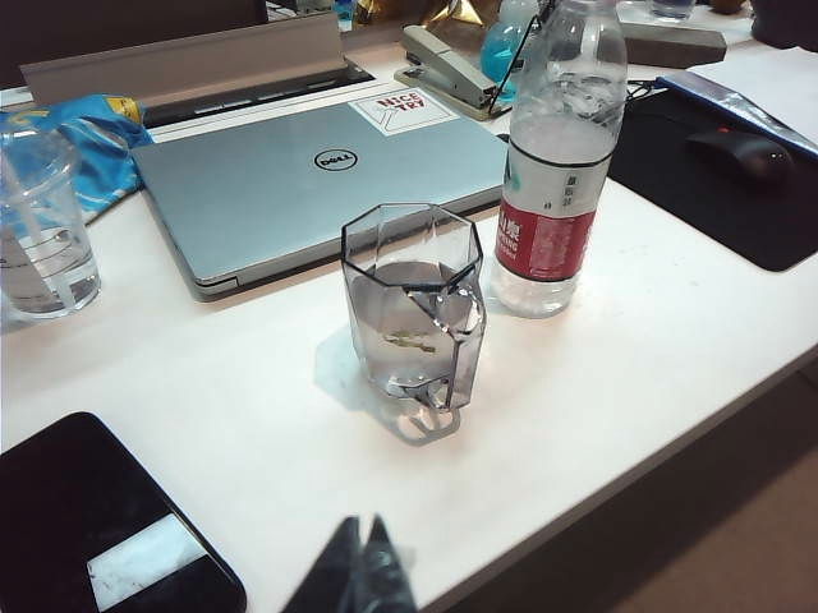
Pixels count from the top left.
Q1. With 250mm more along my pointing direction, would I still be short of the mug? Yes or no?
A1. no

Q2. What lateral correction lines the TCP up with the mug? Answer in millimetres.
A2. right 3mm

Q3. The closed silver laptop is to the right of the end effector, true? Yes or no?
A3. no

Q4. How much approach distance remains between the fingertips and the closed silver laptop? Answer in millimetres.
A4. 421mm

